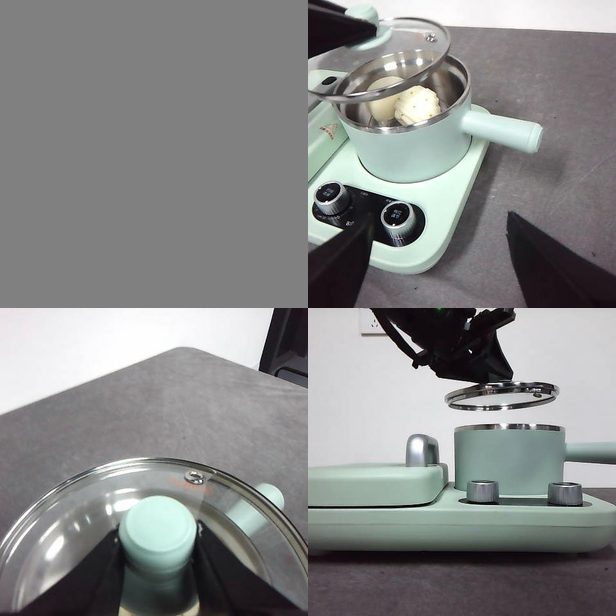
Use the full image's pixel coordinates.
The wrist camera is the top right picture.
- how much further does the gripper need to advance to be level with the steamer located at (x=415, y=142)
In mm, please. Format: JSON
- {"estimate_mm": 174}
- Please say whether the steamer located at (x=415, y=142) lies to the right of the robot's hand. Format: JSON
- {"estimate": false}
